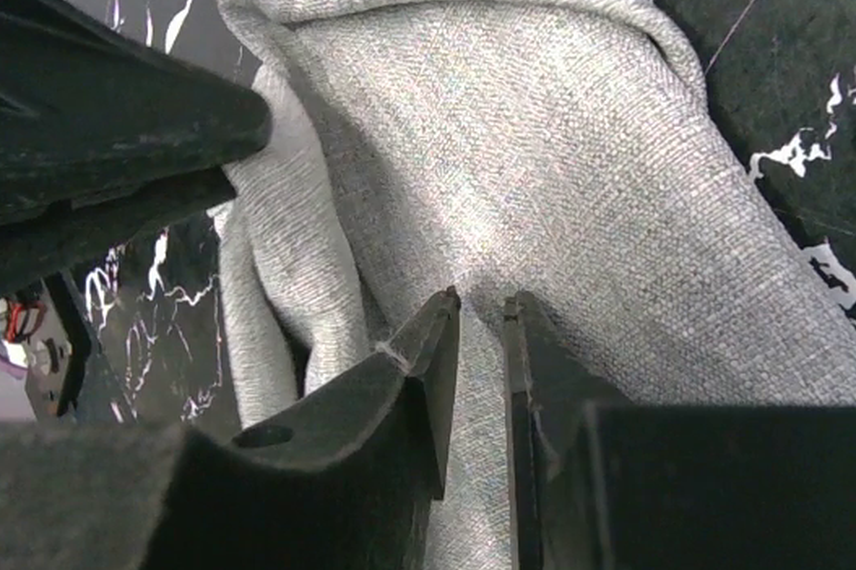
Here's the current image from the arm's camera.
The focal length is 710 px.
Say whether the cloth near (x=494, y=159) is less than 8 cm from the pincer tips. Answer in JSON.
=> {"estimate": true}
